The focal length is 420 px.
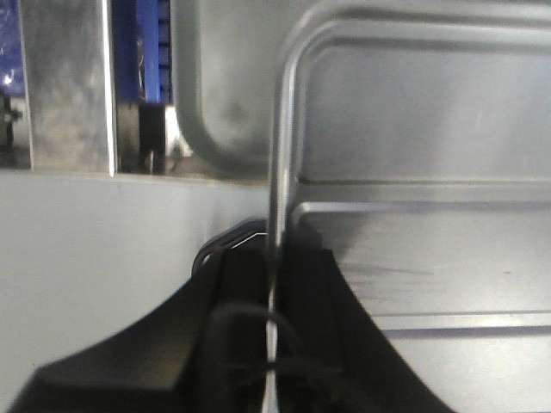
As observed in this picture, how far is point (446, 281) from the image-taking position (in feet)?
0.450

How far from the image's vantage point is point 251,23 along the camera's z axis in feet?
0.695

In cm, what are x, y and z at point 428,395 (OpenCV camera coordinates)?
(2.3, 3.0, 6.1)

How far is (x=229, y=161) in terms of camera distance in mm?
219

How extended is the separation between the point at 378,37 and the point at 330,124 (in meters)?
0.026

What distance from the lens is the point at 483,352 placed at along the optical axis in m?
0.147

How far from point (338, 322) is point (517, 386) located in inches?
4.51

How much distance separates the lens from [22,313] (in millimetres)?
982

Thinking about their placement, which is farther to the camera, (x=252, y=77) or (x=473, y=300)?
(x=252, y=77)

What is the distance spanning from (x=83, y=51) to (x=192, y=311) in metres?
0.163

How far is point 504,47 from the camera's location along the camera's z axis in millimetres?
118

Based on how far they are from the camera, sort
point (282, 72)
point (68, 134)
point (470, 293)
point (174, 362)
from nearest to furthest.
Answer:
point (174, 362), point (282, 72), point (470, 293), point (68, 134)

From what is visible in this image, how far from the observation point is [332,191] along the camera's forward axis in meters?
0.127

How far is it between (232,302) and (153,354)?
0.084 ft

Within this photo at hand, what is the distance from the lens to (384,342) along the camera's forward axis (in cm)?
7.4

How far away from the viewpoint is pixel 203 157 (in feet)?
0.720

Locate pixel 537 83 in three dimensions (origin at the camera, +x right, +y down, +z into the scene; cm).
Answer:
(7.8, -3.0, 12.3)

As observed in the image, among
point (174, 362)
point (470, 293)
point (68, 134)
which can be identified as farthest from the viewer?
point (68, 134)

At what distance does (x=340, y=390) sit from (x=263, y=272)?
4.1 centimetres

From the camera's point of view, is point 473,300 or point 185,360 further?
point 473,300

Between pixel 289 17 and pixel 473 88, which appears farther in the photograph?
pixel 289 17

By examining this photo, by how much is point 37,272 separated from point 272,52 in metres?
0.939

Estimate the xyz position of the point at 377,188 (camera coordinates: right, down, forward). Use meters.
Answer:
(0.034, 0.000, 0.128)
